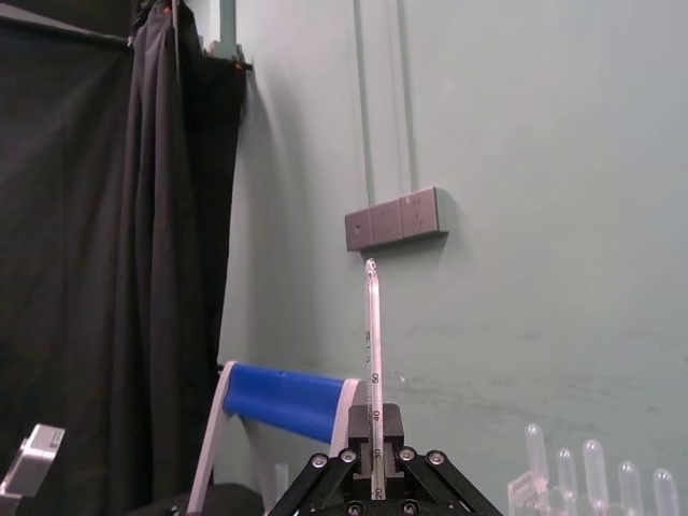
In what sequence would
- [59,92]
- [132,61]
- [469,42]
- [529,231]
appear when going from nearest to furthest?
[529,231] → [469,42] → [59,92] → [132,61]

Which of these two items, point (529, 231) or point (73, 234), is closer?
point (529, 231)

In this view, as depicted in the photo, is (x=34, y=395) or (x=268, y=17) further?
(x=268, y=17)

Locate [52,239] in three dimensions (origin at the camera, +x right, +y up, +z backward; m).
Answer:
(-0.790, 0.069, -1.119)

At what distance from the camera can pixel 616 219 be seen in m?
0.605

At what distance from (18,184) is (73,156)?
0.493ft

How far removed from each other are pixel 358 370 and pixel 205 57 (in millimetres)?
1030

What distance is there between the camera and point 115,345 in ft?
3.437

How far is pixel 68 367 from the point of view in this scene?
1.106 m

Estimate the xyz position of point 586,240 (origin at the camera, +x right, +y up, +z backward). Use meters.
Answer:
(0.359, 0.037, -0.634)

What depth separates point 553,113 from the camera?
677 mm

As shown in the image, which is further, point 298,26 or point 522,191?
point 298,26

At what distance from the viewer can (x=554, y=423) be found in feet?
2.170

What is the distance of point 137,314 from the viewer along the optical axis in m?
1.059

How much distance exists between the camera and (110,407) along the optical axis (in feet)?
3.575

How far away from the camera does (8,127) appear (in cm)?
109.5

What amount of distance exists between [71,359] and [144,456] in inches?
13.13

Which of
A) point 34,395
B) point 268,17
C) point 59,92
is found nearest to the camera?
point 34,395

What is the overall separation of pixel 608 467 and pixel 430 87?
733mm

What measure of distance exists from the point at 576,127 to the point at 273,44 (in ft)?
3.343

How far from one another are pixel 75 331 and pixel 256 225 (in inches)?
23.09

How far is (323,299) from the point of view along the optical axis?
1.109 meters

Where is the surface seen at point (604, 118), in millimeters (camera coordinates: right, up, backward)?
(379, 216, -620)
